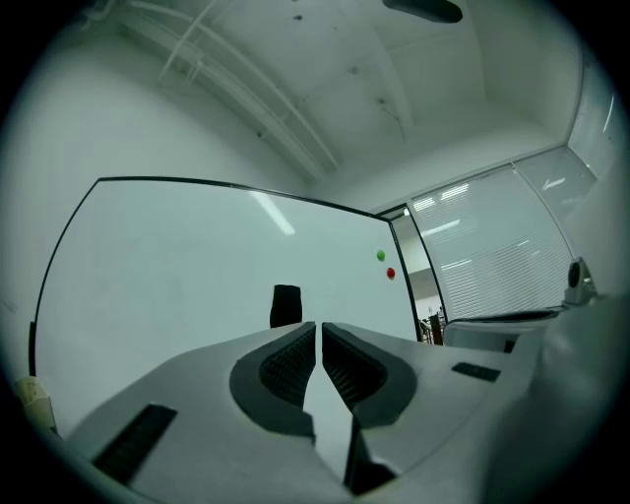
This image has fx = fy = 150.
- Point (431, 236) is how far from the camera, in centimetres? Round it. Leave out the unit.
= 111
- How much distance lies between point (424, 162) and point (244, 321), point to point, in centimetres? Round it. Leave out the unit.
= 213
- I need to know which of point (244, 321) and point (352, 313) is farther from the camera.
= point (352, 313)
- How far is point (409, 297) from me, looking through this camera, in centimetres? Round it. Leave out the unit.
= 40
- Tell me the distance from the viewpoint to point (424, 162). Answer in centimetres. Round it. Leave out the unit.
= 136
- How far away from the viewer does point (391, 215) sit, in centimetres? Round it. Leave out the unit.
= 153
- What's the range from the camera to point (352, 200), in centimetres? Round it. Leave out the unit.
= 182
